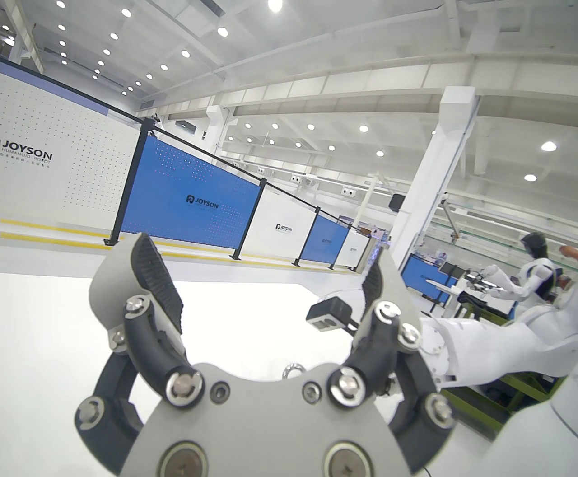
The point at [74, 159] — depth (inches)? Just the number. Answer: 60.8
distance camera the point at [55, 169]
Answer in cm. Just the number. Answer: 148.8
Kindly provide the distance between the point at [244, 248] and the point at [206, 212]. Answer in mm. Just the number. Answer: 810
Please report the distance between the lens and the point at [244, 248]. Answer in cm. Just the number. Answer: 304.0
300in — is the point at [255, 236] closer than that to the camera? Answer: Yes.
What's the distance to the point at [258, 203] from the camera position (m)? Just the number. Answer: 2.903
